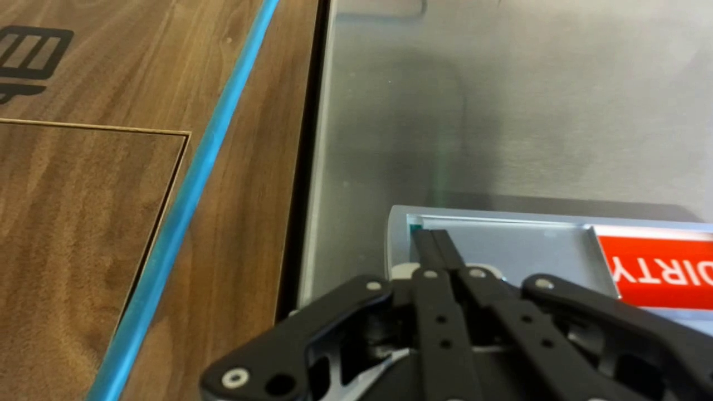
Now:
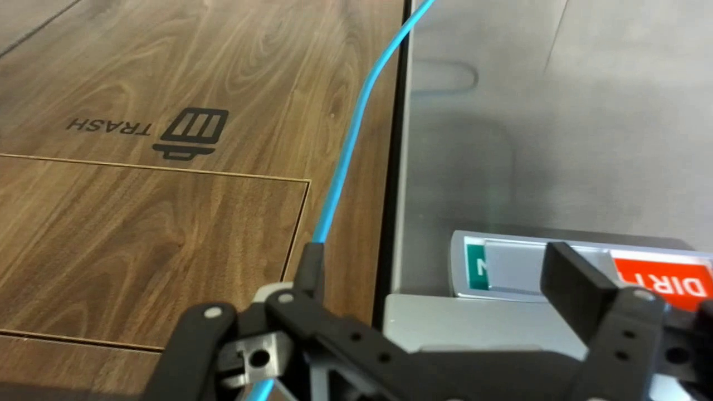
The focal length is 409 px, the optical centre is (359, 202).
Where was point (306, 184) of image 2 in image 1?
[184, 137]
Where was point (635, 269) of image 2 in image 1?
[632, 250]
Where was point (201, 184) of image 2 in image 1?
[17, 141]
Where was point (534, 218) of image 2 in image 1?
[492, 184]
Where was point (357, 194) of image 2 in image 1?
[258, 152]
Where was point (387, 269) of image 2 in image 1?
[299, 260]
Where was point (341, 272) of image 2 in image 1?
[228, 270]
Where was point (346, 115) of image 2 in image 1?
[249, 41]
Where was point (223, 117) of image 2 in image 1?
[64, 41]
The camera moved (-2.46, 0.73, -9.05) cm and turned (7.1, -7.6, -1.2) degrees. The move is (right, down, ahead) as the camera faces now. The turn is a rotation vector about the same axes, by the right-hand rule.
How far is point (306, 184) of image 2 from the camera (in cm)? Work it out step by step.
In image 1: (184, 137)
Lens distortion: small
Corrected for the turn = (184, 137) rotated by (-7.1, 7.6, 1.2) degrees = (248, 187)
Parallax in x = 248 - 306 = -58 px
Pixels from centre = 248 - 359 = -111 px
Depth = (focal length * move right - pixels from centre * move ahead) / parallax = (409 * (-2.46) - (-111) * (-9.05)) / (-58) = (-1006.14 - 1004.55) / (-58) = -2010.69 / (-58) = 34.7 cm
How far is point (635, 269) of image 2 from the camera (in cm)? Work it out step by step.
In image 1: (632, 250)
Lens distortion: small
Corrected for the turn = (632, 250) rotated by (-7.1, 7.6, 1.2) degrees = (725, 318)
Parallax in x = 725 - 635 = 90 px
Pixels from centre = 725 - 359 = 366 px
Depth = (focal length * move right - pixels from centre * move ahead) / parallax = (409 * (-2.46) - 366 * (-9.05)) / 90 = (-1006.14 - (-3312.3)) / 90 = 2306.16 / 90 = 25.6 cm
